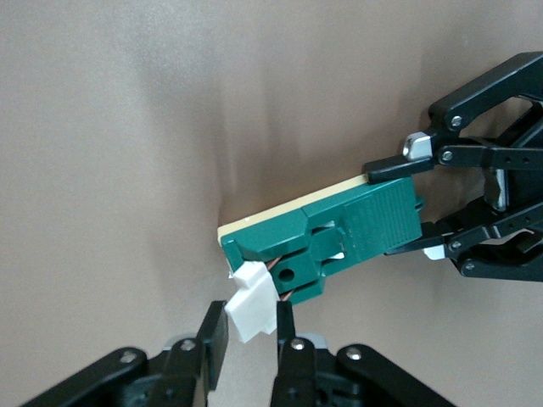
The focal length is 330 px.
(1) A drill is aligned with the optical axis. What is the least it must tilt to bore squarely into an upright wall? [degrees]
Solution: 70°.
